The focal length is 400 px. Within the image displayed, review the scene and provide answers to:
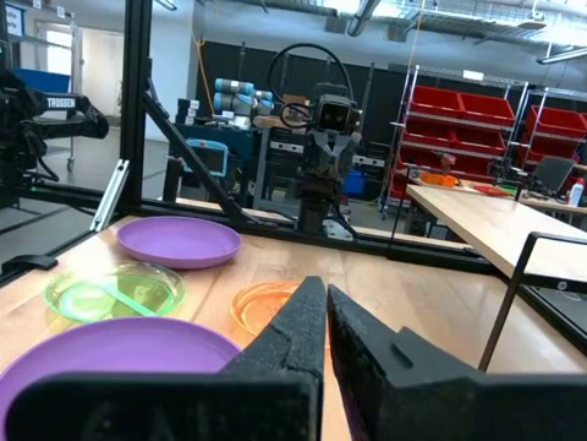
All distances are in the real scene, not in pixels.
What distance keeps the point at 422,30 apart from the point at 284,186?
7.998 feet

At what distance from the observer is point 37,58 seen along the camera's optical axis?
3.870 meters

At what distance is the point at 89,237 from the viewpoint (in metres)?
0.618

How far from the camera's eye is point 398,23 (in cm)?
436.7

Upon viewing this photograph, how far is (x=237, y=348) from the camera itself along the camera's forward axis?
35.5 centimetres

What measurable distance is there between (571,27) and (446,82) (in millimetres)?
1346

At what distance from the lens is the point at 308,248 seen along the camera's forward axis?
0.734m

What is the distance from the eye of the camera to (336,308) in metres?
0.087

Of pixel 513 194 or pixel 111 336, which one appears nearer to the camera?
pixel 111 336

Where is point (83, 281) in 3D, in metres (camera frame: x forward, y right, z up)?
(0.478, -0.260, -0.075)

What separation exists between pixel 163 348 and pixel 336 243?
44.2cm

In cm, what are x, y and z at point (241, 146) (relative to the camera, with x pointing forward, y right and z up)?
(270.9, -35.9, 50.5)

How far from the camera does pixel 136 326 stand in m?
0.374

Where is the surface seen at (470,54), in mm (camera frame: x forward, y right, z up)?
(4388, 1925, 1808)

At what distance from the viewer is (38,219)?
9.179 ft

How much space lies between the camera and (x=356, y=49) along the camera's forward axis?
442.6cm

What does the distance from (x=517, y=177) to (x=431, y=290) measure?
10.277 feet

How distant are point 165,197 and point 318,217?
1.115 ft

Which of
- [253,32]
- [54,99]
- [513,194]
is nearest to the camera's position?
[54,99]

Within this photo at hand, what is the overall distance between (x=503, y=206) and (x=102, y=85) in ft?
15.063

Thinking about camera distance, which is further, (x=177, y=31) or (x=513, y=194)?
(x=177, y=31)

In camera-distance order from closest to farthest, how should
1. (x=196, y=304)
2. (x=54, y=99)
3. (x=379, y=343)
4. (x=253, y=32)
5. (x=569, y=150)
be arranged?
(x=379, y=343) → (x=196, y=304) → (x=54, y=99) → (x=569, y=150) → (x=253, y=32)
